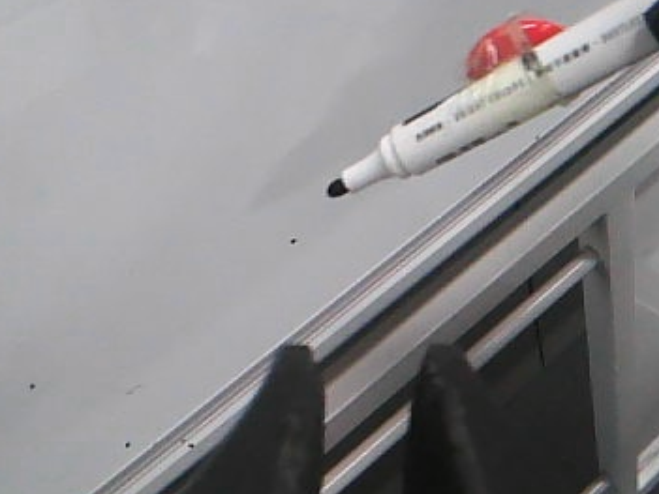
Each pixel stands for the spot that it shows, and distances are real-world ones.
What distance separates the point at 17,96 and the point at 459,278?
225mm

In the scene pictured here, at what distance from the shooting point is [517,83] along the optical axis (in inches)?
8.41

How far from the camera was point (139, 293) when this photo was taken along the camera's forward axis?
0.28 meters

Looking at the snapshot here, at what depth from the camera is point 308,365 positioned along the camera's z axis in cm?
10.6

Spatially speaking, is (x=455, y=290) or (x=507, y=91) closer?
(x=507, y=91)

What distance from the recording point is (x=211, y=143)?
0.854 ft

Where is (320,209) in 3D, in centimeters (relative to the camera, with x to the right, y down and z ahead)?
(-0.3, -1.2, 30.5)

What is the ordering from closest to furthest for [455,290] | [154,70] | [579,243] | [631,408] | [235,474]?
1. [235,474]
2. [154,70]
3. [455,290]
4. [579,243]
5. [631,408]

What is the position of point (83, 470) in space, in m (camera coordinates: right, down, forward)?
(-0.078, 0.070, 0.309)

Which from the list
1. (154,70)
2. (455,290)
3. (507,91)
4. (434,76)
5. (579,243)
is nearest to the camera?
(507,91)

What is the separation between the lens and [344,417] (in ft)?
1.25

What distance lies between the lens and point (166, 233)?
0.27 m

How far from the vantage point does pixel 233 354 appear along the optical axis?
32.1 centimetres

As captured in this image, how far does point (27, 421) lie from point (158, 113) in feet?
0.33

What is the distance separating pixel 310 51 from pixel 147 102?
0.169 feet

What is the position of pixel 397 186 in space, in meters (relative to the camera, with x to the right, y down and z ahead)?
(0.024, -0.021, 0.324)

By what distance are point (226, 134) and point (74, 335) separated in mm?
72

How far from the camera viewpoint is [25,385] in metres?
0.27

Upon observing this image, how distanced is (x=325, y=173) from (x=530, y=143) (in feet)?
0.34

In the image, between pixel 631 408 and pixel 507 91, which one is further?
pixel 631 408

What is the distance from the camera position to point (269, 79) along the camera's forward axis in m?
0.26

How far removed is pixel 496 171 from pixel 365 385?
0.332 ft

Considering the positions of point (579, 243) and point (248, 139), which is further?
point (579, 243)
